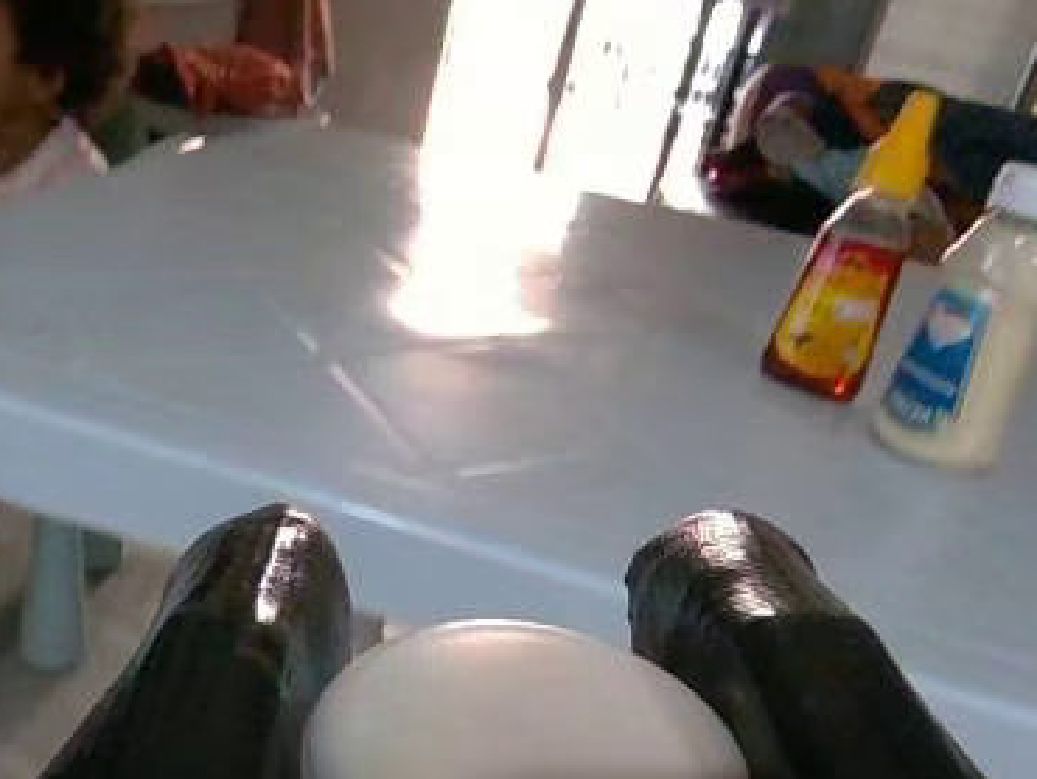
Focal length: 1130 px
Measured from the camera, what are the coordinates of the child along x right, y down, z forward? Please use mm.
[-341, -487, 1175]
